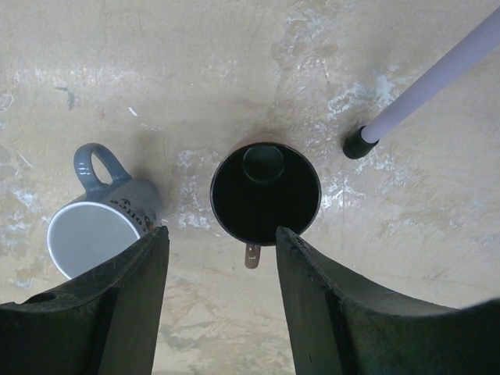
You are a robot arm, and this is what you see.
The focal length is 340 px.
If the items were numbered upward starting from the bottom of the picture, which of the tripod leg near (433, 71) or the black mug near (266, 191) gets the smaller number? Answer: the black mug
Suppose the tripod leg near (433, 71) is pushed on its left side, camera view. Does it slide toward the grey mug near (98, 226)? Answer: no
To place a cup beside the grey mug near (98, 226) on the side away from the black mug near (266, 191), should it go right or left of the grey mug near (98, 226) in the image? Answer: left
Setting something down next to the tripod leg near (433, 71) but not between the black mug near (266, 191) and the tripod leg near (433, 71), which side of the tripod leg near (433, 71) should it go, right or left? Answer: right
Does the black mug near (266, 191) fall short of being as close to the camera as the tripod leg near (433, 71)? Answer: yes
If someone wrongly assumed the black mug near (266, 191) and the tripod leg near (433, 71) were equally far from the camera, would they underestimate or overestimate how big the tripod leg near (433, 71) is compared with the black mug near (266, 191)? Answer: overestimate
